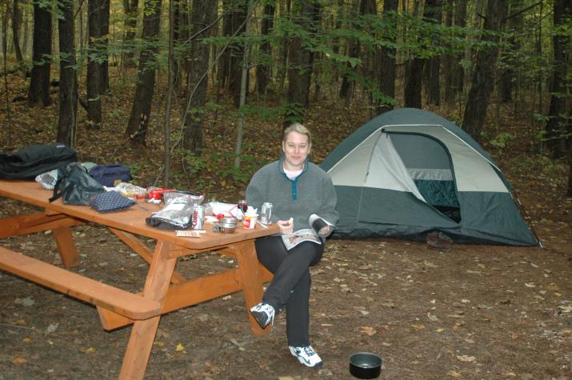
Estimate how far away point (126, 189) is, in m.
4.285
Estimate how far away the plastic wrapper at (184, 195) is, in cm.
396.6
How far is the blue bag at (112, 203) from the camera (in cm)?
383.0
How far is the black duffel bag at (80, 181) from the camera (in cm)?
398.6
